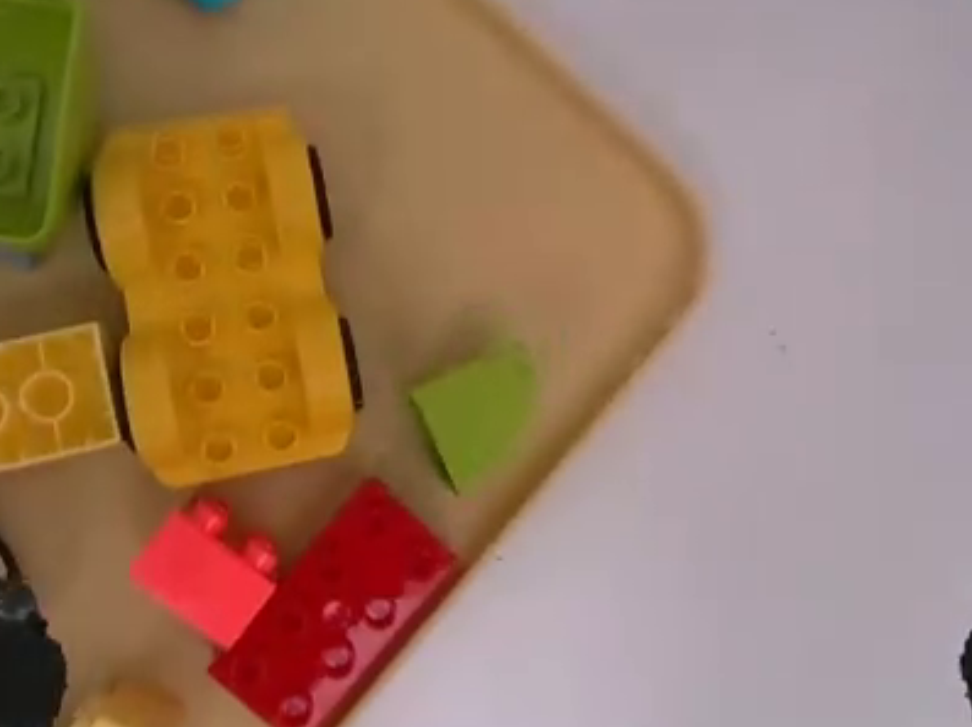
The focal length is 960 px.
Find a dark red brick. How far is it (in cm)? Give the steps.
Position in the image: (336, 610)
Edges: (256, 713), (417, 519)
Size in the image = sqrt((417 - 256)^2 + (713 - 519)^2) = 252 px
True size ≈ 6.4 cm
Depth = focal length * true size / size in the image = 960 * 6.4 / 252 = 24.4 cm
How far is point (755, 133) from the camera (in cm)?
31.5
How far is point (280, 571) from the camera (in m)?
0.273
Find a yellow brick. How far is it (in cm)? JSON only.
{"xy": [11, 407], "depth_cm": 24.2}
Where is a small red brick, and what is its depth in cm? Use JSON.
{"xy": [209, 569], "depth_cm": 23.7}
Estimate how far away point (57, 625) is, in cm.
25.8
